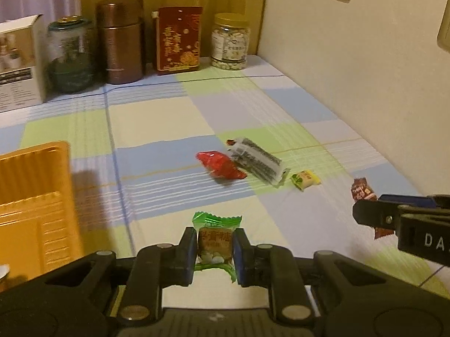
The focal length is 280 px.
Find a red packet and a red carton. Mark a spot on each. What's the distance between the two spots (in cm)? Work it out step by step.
Red packet: pixel (220, 163), depth ~ 35.7 cm
Red carton: pixel (179, 40), depth ~ 58.9 cm
Offset across the image ~ 30.2 cm
Depth offset = 58.9 - 35.7 = 23.2 cm
Distance = sqrt(offset across the image**2 + depth offset**2) = sqrt(30.2**2 + 23.2**2) = 38.1 cm
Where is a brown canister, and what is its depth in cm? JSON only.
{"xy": [120, 40], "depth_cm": 52.8}
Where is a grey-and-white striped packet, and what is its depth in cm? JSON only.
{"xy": [256, 158], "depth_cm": 38.4}
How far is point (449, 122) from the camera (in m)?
0.319
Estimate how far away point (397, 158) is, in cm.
44.0
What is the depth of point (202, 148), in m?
0.437
